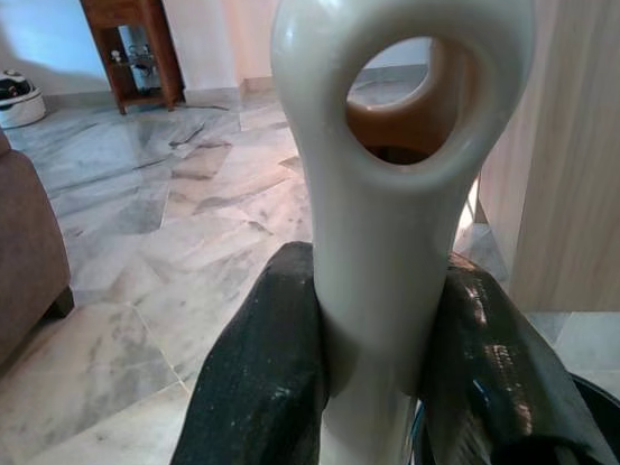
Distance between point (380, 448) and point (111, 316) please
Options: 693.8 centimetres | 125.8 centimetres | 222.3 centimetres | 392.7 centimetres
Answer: 125.8 centimetres
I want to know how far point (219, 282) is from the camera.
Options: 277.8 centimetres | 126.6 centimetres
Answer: 126.6 centimetres
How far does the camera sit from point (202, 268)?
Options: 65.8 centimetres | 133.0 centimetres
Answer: 133.0 centimetres
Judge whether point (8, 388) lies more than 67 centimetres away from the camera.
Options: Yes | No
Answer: Yes
